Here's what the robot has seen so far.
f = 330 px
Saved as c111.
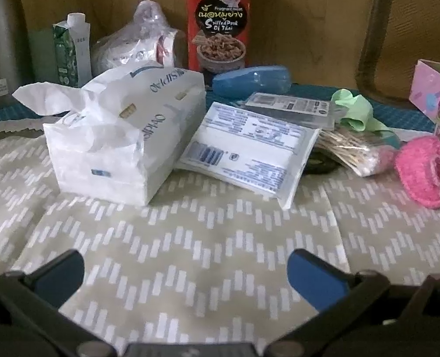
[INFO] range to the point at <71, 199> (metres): 0.23
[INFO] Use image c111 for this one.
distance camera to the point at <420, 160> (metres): 0.23
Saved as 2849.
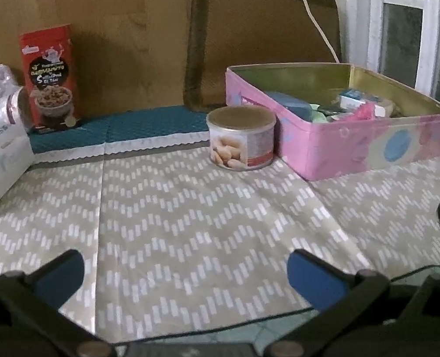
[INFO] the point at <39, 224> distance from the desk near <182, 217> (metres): 0.14
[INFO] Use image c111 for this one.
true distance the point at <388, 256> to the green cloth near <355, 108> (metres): 0.19
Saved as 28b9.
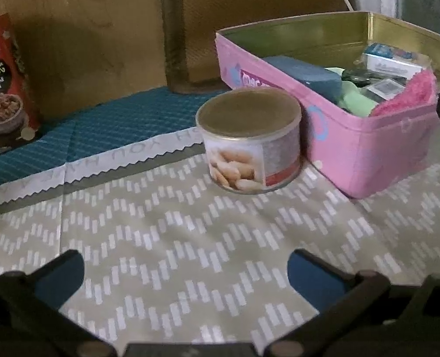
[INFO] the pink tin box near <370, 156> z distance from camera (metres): 0.21
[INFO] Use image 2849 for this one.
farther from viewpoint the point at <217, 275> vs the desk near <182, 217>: desk near <182, 217>
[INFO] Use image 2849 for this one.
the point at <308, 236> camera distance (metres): 0.28
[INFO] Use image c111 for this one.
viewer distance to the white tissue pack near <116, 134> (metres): 0.21
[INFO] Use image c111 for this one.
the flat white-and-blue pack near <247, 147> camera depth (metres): 0.26
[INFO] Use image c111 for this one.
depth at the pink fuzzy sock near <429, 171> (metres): 0.22
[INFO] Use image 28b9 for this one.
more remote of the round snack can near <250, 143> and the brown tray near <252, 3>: brown tray
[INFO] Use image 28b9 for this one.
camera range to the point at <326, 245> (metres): 0.21
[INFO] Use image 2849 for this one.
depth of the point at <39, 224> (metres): 0.29
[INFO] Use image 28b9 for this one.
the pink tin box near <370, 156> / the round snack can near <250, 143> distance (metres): 0.09
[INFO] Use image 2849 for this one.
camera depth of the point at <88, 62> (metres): 0.57
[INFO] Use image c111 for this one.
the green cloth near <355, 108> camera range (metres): 0.33
